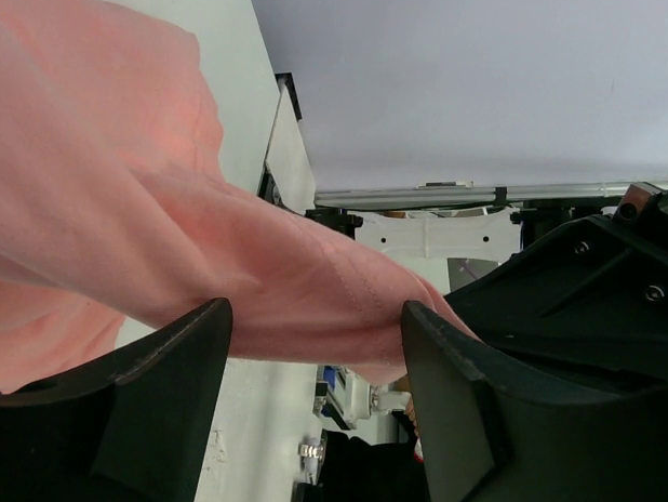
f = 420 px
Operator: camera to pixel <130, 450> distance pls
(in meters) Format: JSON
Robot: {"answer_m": 0.075}
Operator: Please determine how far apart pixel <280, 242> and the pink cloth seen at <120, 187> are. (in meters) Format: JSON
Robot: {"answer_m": 0.054}
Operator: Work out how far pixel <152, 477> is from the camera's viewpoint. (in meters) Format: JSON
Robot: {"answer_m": 0.085}
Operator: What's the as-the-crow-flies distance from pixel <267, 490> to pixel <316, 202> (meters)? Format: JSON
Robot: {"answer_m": 0.575}
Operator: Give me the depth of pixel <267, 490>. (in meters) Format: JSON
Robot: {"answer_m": 0.620}
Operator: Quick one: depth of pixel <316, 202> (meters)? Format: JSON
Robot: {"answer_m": 0.951}
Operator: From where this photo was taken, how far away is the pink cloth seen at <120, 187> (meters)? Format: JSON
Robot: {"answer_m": 0.135}
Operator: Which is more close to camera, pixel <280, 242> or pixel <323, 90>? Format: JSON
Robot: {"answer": "pixel <280, 242>"}
